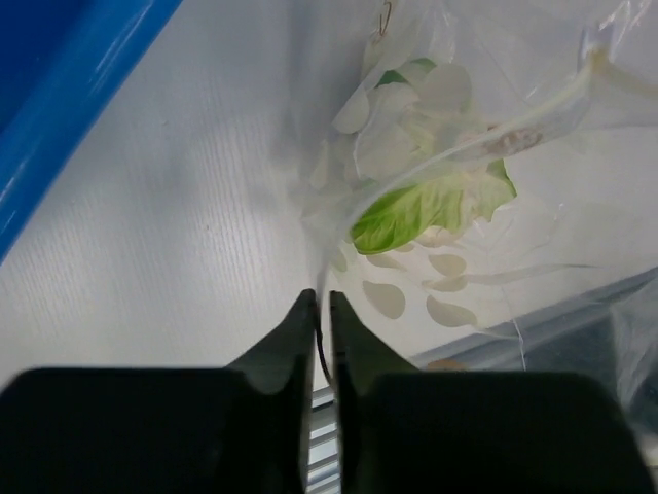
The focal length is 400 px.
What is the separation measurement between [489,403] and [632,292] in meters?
0.651

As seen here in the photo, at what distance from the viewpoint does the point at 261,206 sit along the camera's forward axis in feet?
0.925

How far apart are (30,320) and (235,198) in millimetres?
145

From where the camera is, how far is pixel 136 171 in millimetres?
241

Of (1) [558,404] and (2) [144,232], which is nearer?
(1) [558,404]

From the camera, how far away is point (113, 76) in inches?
4.84

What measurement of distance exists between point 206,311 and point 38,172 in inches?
7.08

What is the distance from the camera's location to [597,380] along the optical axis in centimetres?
48.2

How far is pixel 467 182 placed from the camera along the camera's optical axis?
0.254 metres

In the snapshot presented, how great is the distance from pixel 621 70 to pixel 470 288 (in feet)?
0.868

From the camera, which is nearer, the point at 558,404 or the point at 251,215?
the point at 558,404

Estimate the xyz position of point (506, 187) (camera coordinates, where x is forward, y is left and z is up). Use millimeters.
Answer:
(281, -124, 44)

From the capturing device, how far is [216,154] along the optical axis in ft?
0.848

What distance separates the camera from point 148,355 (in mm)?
278

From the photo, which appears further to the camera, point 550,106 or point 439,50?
point 550,106

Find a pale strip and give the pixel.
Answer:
(484, 149)

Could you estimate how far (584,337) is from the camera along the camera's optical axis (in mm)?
509

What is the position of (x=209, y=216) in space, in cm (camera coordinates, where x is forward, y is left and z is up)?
(26.8, 8.1, 2.3)
